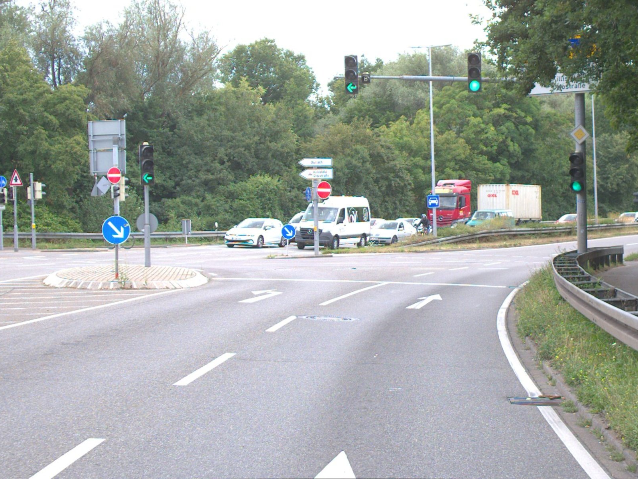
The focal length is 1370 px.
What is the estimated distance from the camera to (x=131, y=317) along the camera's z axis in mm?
21426

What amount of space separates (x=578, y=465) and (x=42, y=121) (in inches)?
2868

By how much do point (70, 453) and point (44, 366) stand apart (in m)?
5.30

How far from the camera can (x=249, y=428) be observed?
33.1 feet

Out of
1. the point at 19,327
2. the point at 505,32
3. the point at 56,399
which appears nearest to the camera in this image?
the point at 56,399

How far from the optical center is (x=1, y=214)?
77757 millimetres

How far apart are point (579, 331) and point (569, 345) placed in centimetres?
78

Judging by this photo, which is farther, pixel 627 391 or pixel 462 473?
pixel 627 391

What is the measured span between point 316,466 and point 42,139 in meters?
72.7

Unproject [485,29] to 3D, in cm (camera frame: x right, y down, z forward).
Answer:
(377, -472, 3091)

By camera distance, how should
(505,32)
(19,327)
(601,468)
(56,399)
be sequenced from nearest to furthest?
(601,468) < (56,399) < (19,327) < (505,32)

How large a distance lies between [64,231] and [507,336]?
197 feet

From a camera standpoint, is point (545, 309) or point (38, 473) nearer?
point (38, 473)

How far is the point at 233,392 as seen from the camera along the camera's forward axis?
12034 mm

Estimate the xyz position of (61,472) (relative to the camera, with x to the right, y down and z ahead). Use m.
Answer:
(-1.51, 1.36, 8.05)

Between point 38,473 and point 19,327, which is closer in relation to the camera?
point 38,473

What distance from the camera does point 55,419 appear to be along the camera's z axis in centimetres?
1013

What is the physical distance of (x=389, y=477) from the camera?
8.18 metres

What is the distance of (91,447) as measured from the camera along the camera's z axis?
350 inches

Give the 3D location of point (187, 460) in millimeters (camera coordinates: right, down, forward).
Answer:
(-818, 1360, 8486)

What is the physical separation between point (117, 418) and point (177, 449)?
144 centimetres

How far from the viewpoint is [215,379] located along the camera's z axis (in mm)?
12959

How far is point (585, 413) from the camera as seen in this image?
11.4 meters
